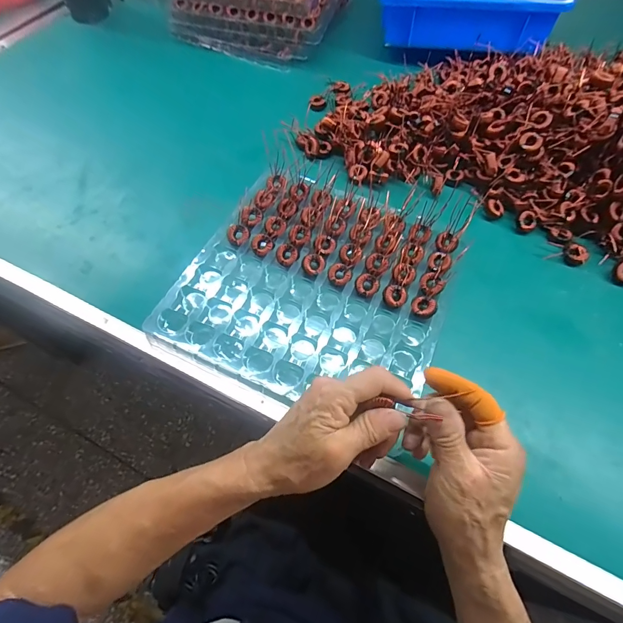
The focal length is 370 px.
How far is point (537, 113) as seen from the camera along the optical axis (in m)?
0.47

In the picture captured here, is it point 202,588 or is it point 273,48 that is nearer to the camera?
point 202,588

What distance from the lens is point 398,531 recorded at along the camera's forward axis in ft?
1.36

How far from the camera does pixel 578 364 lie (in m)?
0.40

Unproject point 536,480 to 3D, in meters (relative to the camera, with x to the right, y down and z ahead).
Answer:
(0.209, 0.157, 0.340)

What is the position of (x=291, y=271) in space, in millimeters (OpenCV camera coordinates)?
(-24, -47, 429)

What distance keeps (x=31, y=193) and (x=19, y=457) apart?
82.9 cm

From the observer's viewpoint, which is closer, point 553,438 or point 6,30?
point 553,438

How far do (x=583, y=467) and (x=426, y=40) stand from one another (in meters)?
0.69

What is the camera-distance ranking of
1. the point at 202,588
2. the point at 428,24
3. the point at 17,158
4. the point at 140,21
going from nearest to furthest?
the point at 202,588 < the point at 17,158 < the point at 428,24 < the point at 140,21

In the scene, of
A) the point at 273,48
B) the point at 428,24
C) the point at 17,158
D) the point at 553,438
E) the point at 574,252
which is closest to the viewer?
the point at 553,438

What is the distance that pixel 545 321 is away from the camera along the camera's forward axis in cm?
42.5

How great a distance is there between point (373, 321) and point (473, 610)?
0.26m

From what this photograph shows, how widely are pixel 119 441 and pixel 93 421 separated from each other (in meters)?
0.09

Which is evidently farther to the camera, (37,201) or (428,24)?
(428,24)

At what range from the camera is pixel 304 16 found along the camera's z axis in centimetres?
62.9

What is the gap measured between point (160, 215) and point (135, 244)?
2.07 inches

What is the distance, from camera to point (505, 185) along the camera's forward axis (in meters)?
0.49

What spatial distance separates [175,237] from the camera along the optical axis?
471mm

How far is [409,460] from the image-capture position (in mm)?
344

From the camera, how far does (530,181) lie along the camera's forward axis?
0.48 m

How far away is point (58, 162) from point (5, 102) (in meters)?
0.19

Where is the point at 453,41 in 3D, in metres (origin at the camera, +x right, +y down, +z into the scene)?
(0.243, -0.463, 0.628)
